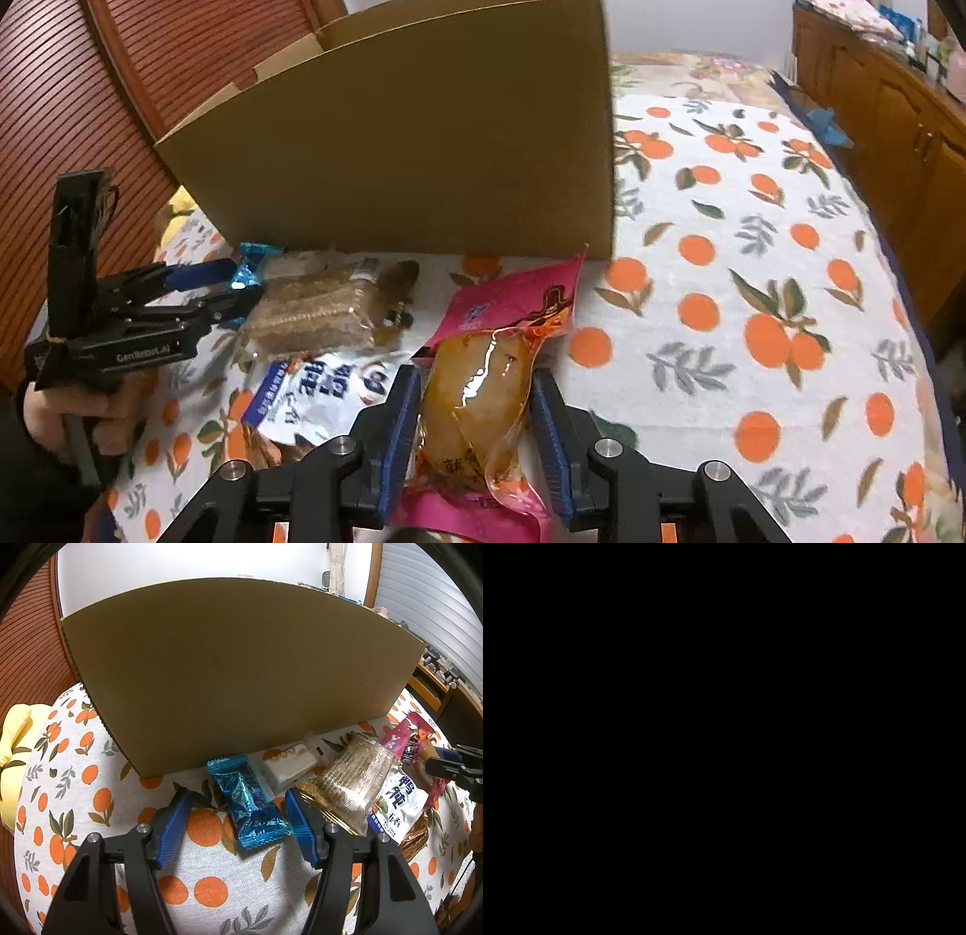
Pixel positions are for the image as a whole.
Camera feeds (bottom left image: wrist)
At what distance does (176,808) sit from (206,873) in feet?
0.150

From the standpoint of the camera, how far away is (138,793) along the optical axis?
0.121 m

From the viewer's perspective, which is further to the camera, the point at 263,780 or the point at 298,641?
the point at 263,780

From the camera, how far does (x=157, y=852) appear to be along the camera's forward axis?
6.2cm

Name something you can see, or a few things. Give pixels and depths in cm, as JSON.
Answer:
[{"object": "orange-print cloth", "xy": [99, 793], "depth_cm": 11.5}, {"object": "blue candy wrapper", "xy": [248, 801], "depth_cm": 10.8}, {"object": "white bar", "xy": [287, 764], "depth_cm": 12.9}, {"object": "cardboard box", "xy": [236, 676], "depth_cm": 8.4}]

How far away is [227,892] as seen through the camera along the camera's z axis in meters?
0.084

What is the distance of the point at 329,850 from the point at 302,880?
0.159ft

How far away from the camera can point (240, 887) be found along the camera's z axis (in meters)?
0.086

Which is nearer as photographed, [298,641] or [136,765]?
[298,641]

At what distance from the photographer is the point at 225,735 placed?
0.389ft

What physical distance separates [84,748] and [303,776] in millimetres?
210

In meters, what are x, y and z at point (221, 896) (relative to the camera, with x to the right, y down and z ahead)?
(-0.011, 0.091, 0.082)

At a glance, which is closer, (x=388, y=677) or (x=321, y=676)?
(x=321, y=676)

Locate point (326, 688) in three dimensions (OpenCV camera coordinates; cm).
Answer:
(5.9, -3.7, 11.2)

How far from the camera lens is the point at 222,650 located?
7.1cm

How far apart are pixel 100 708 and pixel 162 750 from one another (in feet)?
0.159

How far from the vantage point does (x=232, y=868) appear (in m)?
0.094

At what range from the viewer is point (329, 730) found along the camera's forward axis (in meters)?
0.167
